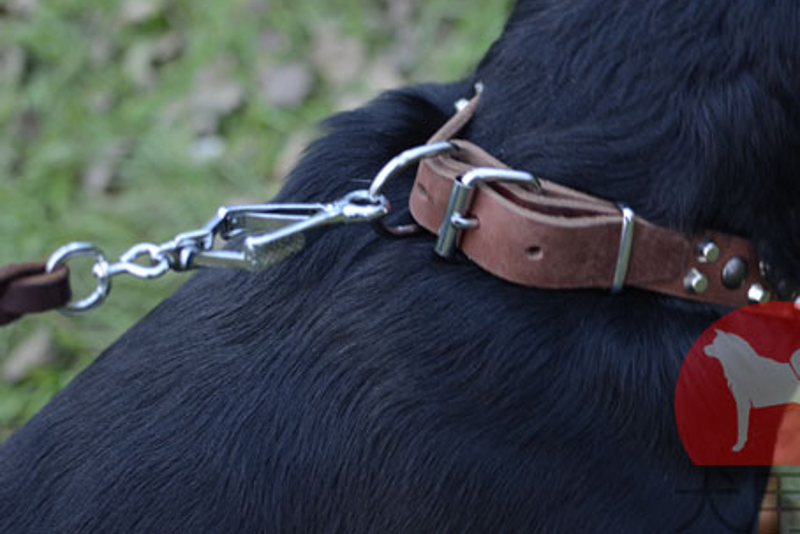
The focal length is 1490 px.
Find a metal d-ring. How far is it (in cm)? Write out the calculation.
Pixel: (397, 170)
Edges: (379, 233), (423, 145)
Size in pixels = √((423 − 379)² + (233 − 145)²) = 98 px
Physical size ≈ 4.6 cm
Depth = focal length × physical size / size in pixels = 1490 × 4.6 / 98 = 69.9 cm
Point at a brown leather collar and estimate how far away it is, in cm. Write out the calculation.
Pixel: (570, 233)
Edges: (414, 184), (767, 293)
Size in pixels = √((767 − 414)² + (293 − 184)²) = 369 px
Physical size ≈ 17.1 cm
Depth = focal length × physical size / size in pixels = 1490 × 17.1 / 369 = 69.0 cm
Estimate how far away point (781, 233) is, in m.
0.72
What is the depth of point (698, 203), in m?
0.70
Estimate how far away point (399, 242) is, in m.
0.72
